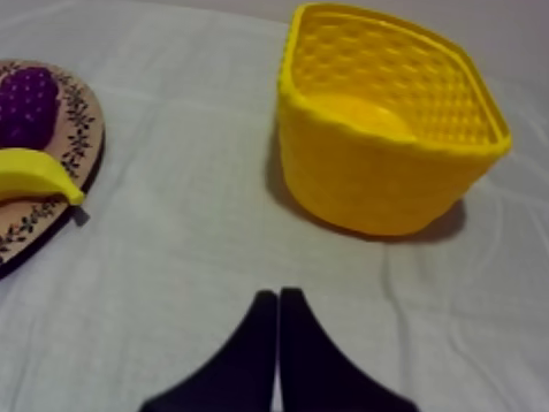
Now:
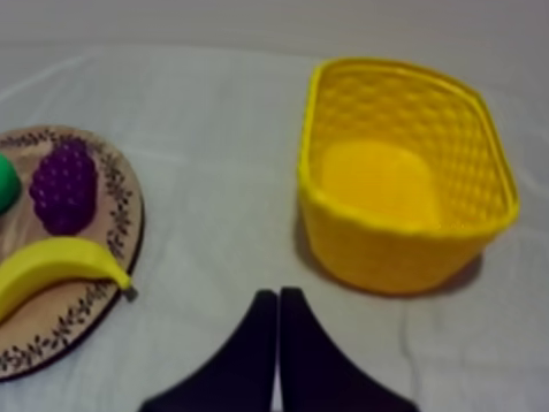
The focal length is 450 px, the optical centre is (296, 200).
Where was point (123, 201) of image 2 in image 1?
[84, 127]
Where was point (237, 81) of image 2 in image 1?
[212, 36]
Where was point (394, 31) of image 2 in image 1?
[373, 3]
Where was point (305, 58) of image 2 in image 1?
[282, 24]
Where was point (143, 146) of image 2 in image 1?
[110, 84]
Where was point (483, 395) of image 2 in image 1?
[478, 349]
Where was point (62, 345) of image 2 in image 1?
out of view
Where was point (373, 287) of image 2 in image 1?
[352, 224]
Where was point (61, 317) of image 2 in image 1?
[0, 235]
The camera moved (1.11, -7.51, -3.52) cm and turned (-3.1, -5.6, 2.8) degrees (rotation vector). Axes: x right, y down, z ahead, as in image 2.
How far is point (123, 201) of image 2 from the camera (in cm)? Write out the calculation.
Match in image 1: (84, 127)
Lens distortion: too large to triangulate
Depth by eye ≈ 39.7 cm
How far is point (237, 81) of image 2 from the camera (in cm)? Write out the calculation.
Match in image 1: (212, 36)
Lens distortion: too large to triangulate
Depth by eye ≈ 55.9 cm
